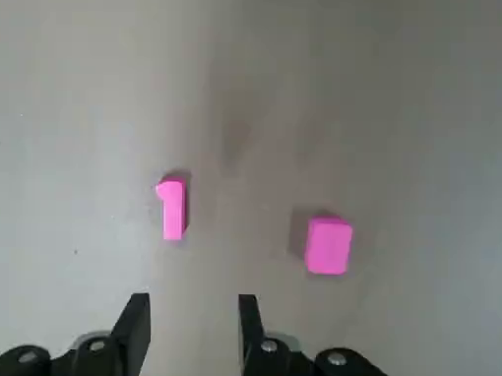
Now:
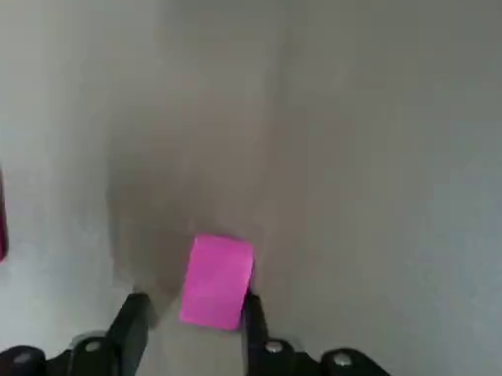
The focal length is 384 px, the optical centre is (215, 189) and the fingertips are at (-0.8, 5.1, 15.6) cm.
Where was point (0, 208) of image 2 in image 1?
[187, 198]
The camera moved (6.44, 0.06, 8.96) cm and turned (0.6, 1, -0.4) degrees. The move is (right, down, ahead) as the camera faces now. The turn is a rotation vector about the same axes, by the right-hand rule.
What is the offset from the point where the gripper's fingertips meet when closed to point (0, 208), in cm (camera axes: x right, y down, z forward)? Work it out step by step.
Match in image 1: (187, 198)
Lens distortion: small
Without the rotation = (187, 198) rotated by (-0.6, -1, 0.4) degrees = (180, 202)
Shift in x = 180 - 0 = 180 px
Pixels from centre = 180 - 215 = -35 px
Depth = (focal length * move right - pixels from centre * move ahead) / shift = (384 * 6.44 - (-35) * 8.96) / 180 = (2472.96 - (-313.6)) / 180 = 2786.56 / 180 = 15.5 cm
Right of the camera = (x - centre x) * depth / focal length = (0 - 215) * 15.5 / 384 = -8.7 cm
Down from the camera = (y - centre y) * depth / focal length = (208 - 189) * 15.5 / 384 = 0.8 cm
Offset = (right, down, depth) - fingertips = (-8.7, 0.8, 15.5) - (-0.8, 5.1, 15.6) = (-7.9, -4.3, -0.1) cm
Would the fingertips close on that exact spot? no
